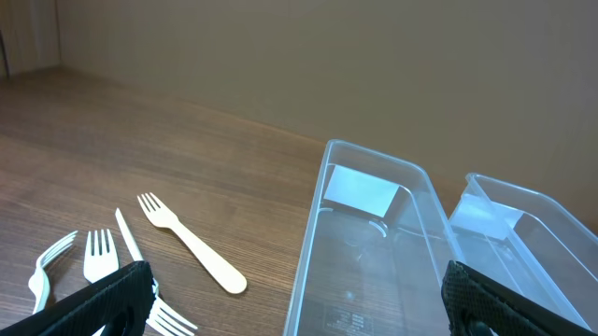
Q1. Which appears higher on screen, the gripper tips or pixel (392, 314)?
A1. The gripper tips

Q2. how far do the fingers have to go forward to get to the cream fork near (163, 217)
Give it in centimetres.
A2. 20.1 cm

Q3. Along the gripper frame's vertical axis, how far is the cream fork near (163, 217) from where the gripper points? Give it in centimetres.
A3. Down by 12.1 cm

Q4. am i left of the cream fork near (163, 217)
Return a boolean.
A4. False

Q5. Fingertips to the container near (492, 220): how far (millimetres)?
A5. 375 mm

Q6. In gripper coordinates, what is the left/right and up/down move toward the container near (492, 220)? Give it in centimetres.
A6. Right by 24.3 cm; down by 15.3 cm

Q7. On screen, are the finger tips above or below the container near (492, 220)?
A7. Below

